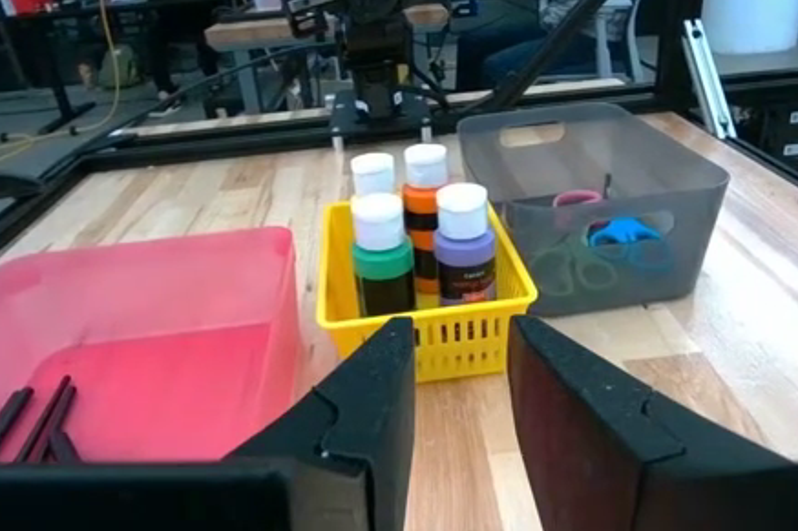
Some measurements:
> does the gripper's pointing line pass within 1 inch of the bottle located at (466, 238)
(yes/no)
no
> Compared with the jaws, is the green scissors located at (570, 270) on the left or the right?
right
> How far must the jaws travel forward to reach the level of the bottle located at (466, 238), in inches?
7.8 inches
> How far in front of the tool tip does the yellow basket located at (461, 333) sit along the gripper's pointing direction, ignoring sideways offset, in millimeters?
180 millimeters
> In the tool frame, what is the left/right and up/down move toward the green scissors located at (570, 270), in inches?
right: 3.3 inches and down: 3.3 inches
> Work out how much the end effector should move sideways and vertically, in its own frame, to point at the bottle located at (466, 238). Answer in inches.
right: 0.7 inches and down: 2.0 inches
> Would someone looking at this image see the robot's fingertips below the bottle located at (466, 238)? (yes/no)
yes
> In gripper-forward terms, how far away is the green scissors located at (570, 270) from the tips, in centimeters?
23.6 centimeters
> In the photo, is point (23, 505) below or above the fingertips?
below
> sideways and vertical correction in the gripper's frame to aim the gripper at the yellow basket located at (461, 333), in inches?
right: 0.5 inches and down: 3.8 inches
